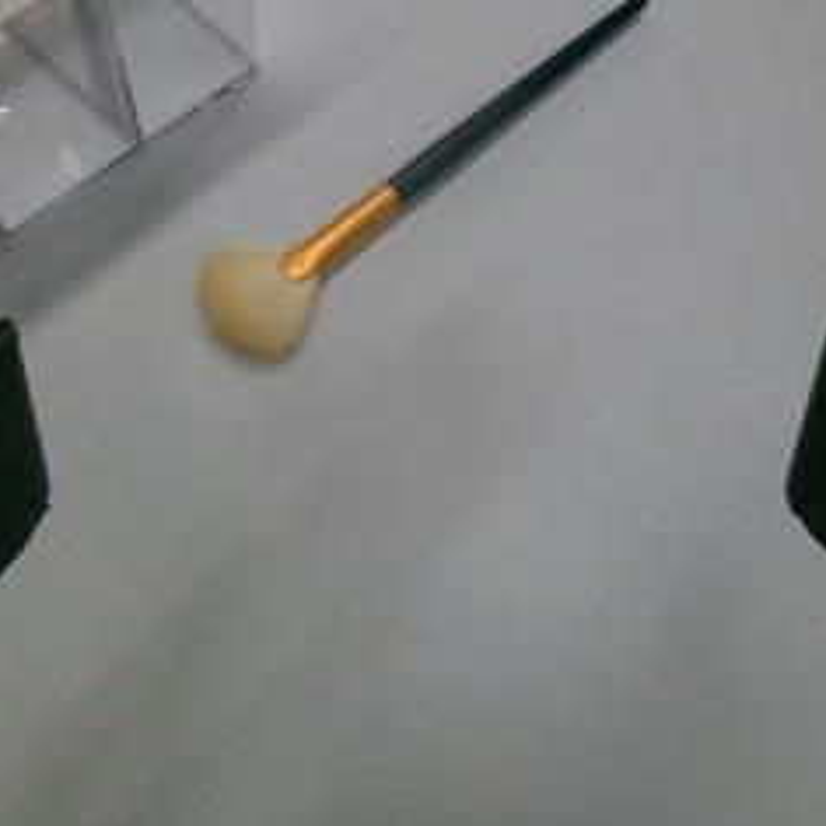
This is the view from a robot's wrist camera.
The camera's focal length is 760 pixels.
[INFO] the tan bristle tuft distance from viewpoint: 17cm
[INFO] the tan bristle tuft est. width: 3cm
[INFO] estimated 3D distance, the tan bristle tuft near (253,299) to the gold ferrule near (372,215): 4cm
